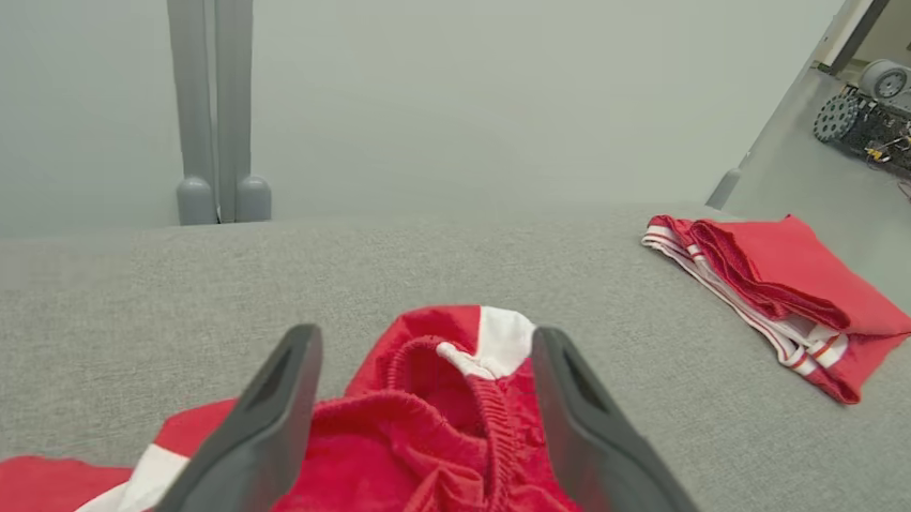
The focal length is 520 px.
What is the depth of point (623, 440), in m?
0.079
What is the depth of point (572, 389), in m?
0.092
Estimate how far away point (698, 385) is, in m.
0.328
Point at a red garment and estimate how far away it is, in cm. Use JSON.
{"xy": [763, 264], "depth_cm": 40.7}
